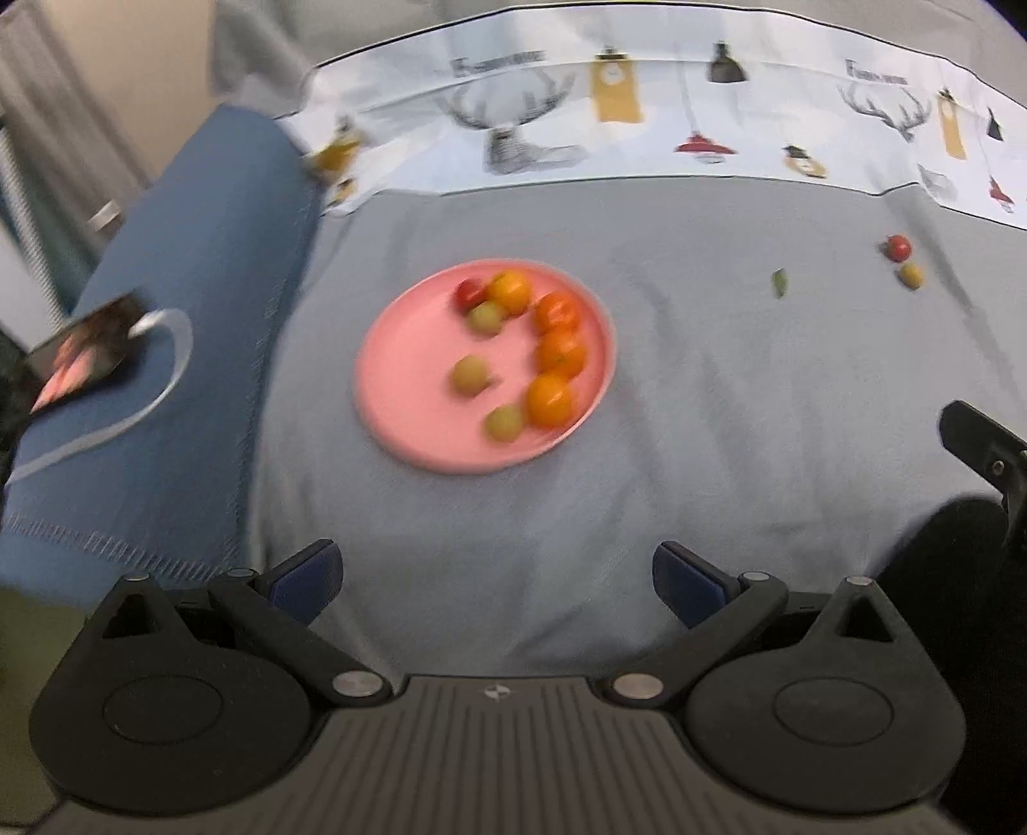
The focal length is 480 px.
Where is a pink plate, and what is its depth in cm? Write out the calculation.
Position in the image: (411, 346)
Opposite edges: (366, 425), (602, 307)
Apparent size = sqrt((602 - 366)**2 + (425 - 307)**2) = 264 px
Physical size ~ 20.4 cm
Depth = focal length * physical size / apparent size = 480 * 20.4 / 264 = 37.1 cm
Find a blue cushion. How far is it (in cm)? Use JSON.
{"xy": [219, 239], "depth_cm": 35.1}
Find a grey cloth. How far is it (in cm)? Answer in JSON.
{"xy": [768, 433], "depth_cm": 31.8}
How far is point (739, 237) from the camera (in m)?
0.41
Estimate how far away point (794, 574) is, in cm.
27.0
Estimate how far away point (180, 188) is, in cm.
36.6
